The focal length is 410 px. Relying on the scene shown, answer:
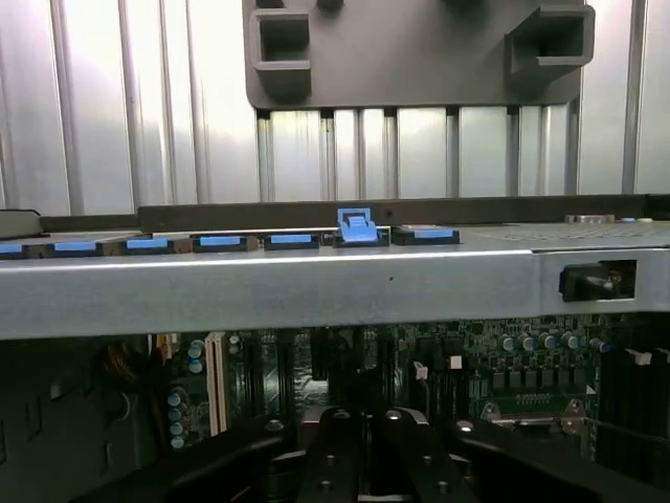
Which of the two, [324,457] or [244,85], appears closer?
[324,457]

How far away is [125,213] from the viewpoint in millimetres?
258

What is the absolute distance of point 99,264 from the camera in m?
0.10

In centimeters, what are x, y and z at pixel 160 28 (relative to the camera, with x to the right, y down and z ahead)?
(-10.5, -13.9, 24.8)

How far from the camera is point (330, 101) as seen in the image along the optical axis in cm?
25.4

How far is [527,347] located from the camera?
0.820 ft

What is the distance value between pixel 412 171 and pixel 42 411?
0.735 feet

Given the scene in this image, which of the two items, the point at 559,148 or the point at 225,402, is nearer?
the point at 225,402

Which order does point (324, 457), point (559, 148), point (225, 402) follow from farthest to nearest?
point (559, 148), point (225, 402), point (324, 457)

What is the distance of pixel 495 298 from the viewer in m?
0.10

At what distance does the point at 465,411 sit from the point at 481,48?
22.7 centimetres

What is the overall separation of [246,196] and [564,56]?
202 millimetres

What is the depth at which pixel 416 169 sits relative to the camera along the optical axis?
26.3 cm

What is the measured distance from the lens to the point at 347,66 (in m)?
0.25

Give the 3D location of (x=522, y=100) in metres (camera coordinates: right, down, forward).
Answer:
(0.120, -0.099, 0.259)

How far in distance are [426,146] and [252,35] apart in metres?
0.12

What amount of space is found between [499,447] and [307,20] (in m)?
0.21

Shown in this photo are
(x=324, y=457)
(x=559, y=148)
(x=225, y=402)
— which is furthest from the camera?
(x=559, y=148)

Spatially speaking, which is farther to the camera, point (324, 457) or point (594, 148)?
point (594, 148)

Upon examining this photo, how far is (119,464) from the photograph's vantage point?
208 mm

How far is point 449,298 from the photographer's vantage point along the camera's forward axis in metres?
0.10

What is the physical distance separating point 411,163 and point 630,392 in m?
0.20

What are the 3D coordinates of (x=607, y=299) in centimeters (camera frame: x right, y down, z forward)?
(6.8, 1.1, 10.2)
